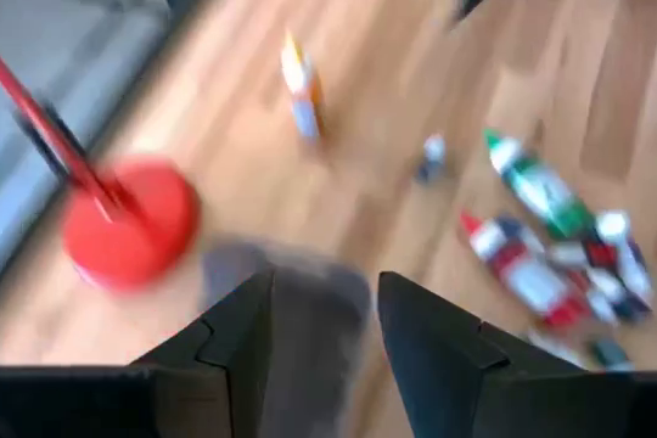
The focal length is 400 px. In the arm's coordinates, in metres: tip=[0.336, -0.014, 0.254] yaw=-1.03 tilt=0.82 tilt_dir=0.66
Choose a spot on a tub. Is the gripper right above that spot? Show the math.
Tub: pixel (307, 309)
Where the gripper would land: (347, 376)
Gap right in the image ≈ -0.034 m
Gap up in the image ≈ 0.059 m
Image right, in the arm's axes = (cos(yaw), sin(yaw)) = (cos(-1.03), sin(-1.03)) = (0.515, -0.857)
Image up, in the arm's axes = (-sin(yaw), cos(yaw)) = (0.857, 0.515)
Move = gap right · image right + gap up · image up = -0.034 · (0.515, -0.857) + 0.059 · (0.857, 0.515) = (0.033, 0.060) m
Target = tip + move = (0.336, -0.014) + (0.033, 0.060) = (0.369, 0.046) m
Length of the move = √(0.033² + 0.060²) = 0.068 m
Lined up (within 0.02 m)? 0.068 ≥ 0.02, so no
